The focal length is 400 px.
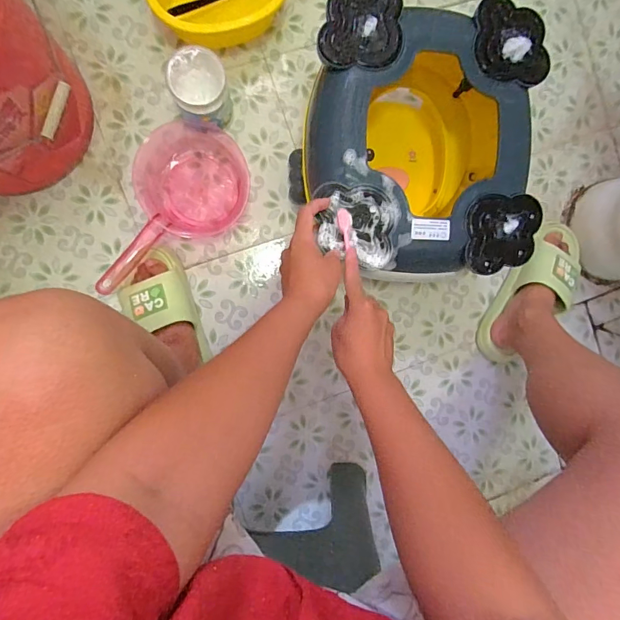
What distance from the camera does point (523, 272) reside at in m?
0.730

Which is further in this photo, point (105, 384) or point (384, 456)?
point (384, 456)

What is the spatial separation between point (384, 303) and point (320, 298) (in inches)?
13.82

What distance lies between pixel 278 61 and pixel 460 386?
67.8cm

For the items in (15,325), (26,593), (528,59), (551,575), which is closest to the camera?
(26,593)

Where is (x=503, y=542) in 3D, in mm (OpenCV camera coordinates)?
(133, 159, 280)

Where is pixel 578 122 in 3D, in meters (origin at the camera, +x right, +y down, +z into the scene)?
(0.526, -0.366, 0.771)

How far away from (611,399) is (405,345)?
36.7 centimetres

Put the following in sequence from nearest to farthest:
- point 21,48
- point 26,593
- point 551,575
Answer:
point 26,593, point 551,575, point 21,48

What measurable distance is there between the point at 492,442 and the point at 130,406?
727mm

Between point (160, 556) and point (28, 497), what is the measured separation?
0.085m

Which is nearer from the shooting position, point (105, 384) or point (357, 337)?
point (105, 384)

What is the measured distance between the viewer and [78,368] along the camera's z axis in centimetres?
24.2

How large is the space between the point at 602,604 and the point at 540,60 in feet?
1.917

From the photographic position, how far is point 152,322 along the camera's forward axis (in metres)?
0.624

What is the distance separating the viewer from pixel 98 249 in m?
0.680

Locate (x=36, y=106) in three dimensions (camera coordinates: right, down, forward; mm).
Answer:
(-344, -258, 508)

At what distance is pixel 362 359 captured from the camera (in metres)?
0.409

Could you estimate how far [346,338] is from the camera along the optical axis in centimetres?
42.5

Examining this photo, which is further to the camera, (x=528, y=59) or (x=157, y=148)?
(x=157, y=148)

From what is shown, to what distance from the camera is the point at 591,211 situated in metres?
0.741

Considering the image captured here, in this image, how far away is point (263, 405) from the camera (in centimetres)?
31.1

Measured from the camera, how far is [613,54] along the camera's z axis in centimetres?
77.4
